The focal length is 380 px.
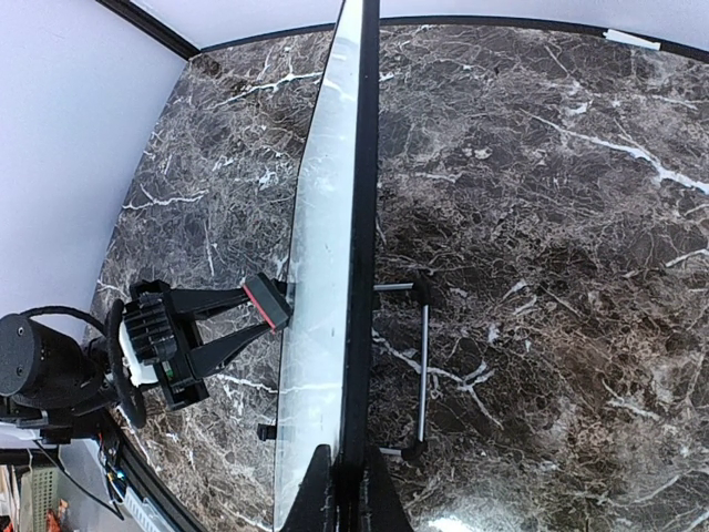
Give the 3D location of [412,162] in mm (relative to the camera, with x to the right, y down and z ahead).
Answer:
(67, -103, 363)

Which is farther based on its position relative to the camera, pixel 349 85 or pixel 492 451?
pixel 492 451

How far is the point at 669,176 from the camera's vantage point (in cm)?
23.3

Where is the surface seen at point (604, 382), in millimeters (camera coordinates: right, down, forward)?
(200, 89, 237)

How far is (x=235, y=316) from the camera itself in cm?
43.9

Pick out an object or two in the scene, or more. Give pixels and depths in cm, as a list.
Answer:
- veined brown marble table (532, 166): 30.1 cm

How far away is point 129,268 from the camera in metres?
0.602

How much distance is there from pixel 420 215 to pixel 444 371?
143 mm

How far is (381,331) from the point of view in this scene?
0.342 m

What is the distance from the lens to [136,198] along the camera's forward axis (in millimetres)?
643

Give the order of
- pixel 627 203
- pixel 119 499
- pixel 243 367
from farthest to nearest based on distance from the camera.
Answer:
pixel 119 499 > pixel 243 367 > pixel 627 203

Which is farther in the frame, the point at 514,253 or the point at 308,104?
the point at 308,104

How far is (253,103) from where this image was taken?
0.517 metres

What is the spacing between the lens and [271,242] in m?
0.434

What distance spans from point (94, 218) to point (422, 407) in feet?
2.377

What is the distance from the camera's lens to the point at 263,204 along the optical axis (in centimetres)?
45.5

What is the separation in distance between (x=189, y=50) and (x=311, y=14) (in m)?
0.369

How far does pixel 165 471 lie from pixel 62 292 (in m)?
0.452
